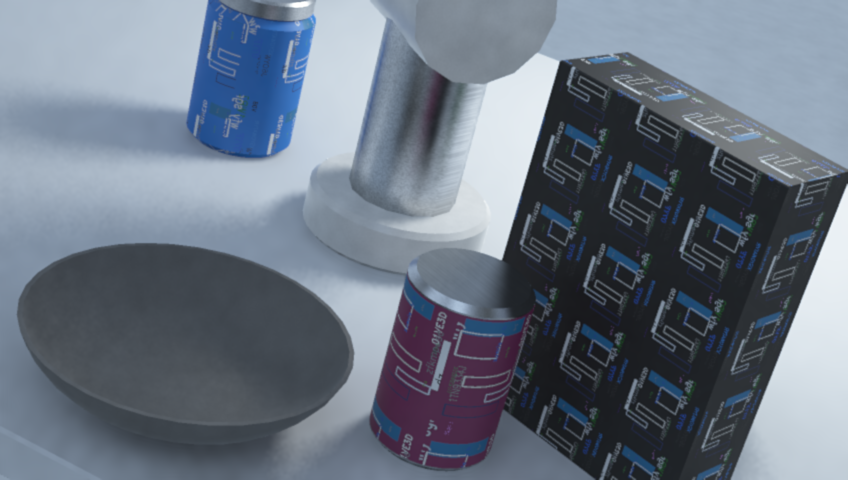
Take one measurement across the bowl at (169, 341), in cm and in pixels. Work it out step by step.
Physical size ≈ 18.6 cm
Endpoints: (17, 311), (348, 377)
Size in the image = √((348 - 17)² + (377 - 311)²) = 338 px
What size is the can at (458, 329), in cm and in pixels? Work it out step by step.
Physical size ≈ 12.6 cm
Endpoints: (417, 466), (481, 253)
Size in the image = √((481 - 417)² + (466 - 253)²) = 222 px
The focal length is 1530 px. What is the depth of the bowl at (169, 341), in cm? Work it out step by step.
Depth = focal length × physical size / size in the image = 1530 × 18.6 / 338 = 84.2 cm
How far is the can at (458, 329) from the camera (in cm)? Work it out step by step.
Depth = focal length × physical size / size in the image = 1530 × 12.6 / 222 = 86.8 cm
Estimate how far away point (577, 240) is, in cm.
88.7
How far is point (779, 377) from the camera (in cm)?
107.5
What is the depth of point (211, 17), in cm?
115.1
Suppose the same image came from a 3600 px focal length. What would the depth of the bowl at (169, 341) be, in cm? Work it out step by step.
Depth = focal length × physical size / size in the image = 3600 × 18.6 / 338 = 198.1 cm
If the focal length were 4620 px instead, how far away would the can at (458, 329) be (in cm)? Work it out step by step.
Depth = focal length × physical size / size in the image = 4620 × 12.6 / 222 = 262.2 cm
